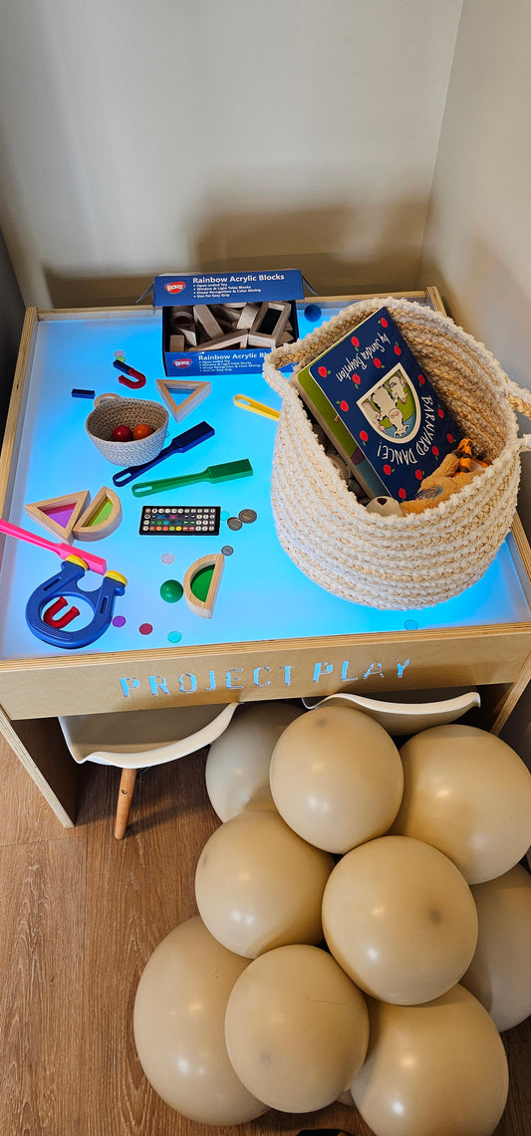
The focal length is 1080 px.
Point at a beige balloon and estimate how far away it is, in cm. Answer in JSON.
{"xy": [190, 1028], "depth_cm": 145.0}
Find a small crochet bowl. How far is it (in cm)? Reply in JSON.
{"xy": [130, 418], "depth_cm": 169.2}
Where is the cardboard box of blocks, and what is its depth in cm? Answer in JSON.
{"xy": [225, 319], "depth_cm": 182.2}
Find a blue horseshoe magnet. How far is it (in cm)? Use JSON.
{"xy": [71, 588], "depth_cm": 149.9}
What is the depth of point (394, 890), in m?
1.380
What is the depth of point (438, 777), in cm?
150.4
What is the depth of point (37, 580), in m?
1.522
